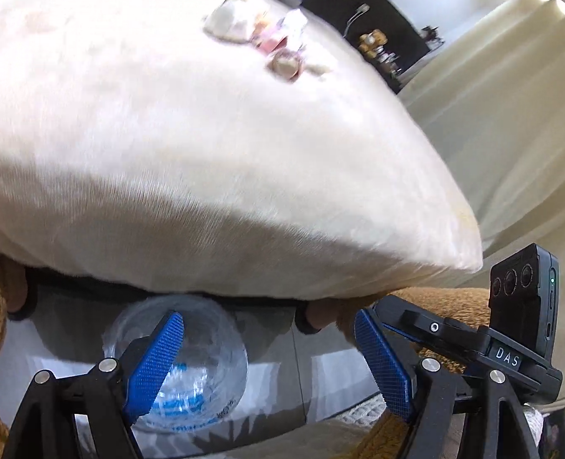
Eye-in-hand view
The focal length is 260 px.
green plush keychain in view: no
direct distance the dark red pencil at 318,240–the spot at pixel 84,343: not in the image
cream plush cushion pixel: 169,143
the spot at pixel 268,284 distance from lens: 27.8 cm
the spot at pixel 196,214 camera range: 15.8 cm
